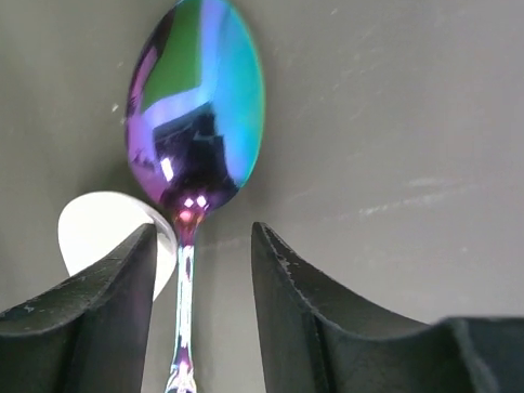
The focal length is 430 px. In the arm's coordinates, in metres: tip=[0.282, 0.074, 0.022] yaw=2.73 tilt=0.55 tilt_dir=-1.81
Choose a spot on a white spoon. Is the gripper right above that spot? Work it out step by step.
White spoon: at (97, 219)
Spot straight below the gripper: (203, 231)
Offset right in the image ≈ -0.041 m
Offset up in the image ≈ 0.001 m
Image right, in the arm's axes = (cos(yaw), sin(yaw)) = (cos(2.73), sin(2.73)) = (-0.916, 0.400)
Image up, in the arm's axes = (-sin(yaw), cos(yaw)) = (-0.400, -0.916)
Move = offset right · image right + offset up · image up = -0.041 · (-0.916, 0.400) + 0.001 · (-0.400, -0.916) = (0.037, -0.017) m
New position = tip + move = (0.282, 0.074) + (0.037, -0.017) = (0.319, 0.057) m
Distance to move = √(0.037² + (-0.017)²) = 0.041 m
Lined up (within 0.02 m)? 0.041 ≥ 0.02, so no
